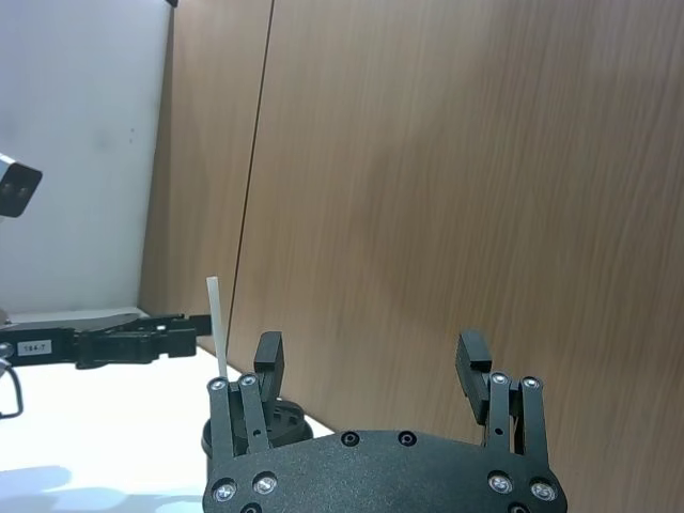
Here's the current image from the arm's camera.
In this image, the depth of pixel (483, 234) is roughly 417 millimeters.
In this image, the depth of pixel (557, 423) is roughly 368 millimeters.
In this image, the depth of pixel (630, 375) is roughly 333 millimeters.
In this image, the depth of pixel (265, 129) is roughly 649 millimeters.
In this image, the depth of pixel (76, 237) is roughly 799 millimeters.
In this image, the depth of pixel (646, 202) is roughly 327 millimeters.
The real-world distance between pixel (630, 375) and pixel (265, 129) is approximately 555 millimeters.
The distance from pixel (557, 423) to pixel (86, 262) is 843 millimeters.
